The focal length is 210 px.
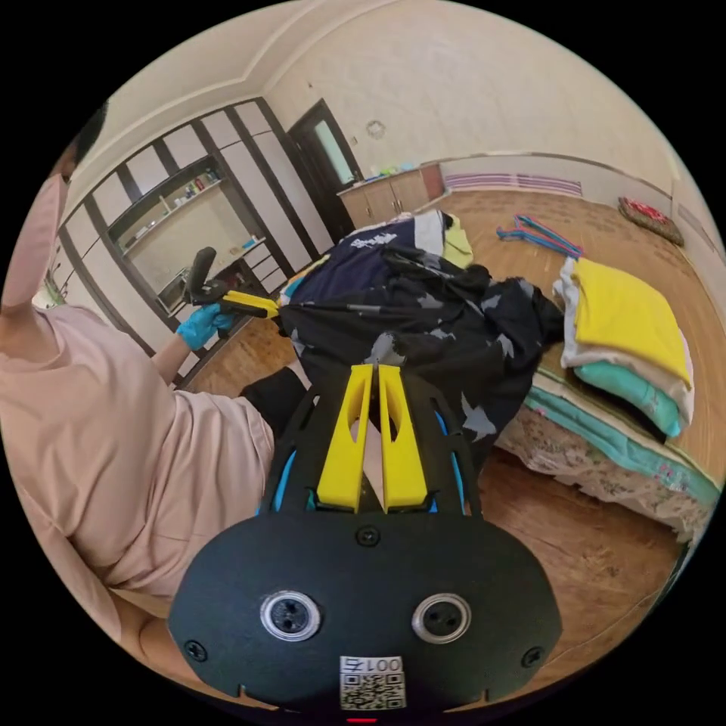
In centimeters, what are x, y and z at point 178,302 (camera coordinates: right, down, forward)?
(-229.5, -82.4, 193.7)

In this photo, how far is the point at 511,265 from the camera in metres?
0.492

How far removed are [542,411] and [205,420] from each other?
0.518m

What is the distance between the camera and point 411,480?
0.062 m

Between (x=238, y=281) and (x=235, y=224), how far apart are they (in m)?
0.826

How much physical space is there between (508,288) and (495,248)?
15.64 inches

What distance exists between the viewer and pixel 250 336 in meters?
2.260

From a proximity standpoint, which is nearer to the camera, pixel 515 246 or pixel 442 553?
pixel 442 553

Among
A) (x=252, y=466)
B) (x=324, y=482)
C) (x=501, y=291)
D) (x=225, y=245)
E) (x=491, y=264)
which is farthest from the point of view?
(x=225, y=245)

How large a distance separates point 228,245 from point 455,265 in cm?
312.3

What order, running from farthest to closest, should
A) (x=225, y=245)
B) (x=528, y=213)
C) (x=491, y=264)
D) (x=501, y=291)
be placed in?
(x=225, y=245) > (x=528, y=213) > (x=491, y=264) > (x=501, y=291)

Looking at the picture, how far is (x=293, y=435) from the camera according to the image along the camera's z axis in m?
0.076

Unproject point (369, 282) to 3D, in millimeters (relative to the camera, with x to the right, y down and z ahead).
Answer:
(15, -261, 611)

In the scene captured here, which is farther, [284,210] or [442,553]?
[284,210]

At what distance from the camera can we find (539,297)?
1.052 feet

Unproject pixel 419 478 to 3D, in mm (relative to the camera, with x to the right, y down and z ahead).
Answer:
(18, 36, 63)

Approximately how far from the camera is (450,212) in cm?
104.6

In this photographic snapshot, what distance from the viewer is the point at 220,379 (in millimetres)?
1904

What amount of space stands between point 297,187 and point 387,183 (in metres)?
1.579

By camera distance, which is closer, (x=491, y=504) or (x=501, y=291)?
(x=501, y=291)

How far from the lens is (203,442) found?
0.660 ft

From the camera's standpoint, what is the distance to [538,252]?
0.494 meters

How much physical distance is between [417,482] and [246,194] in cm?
329.9
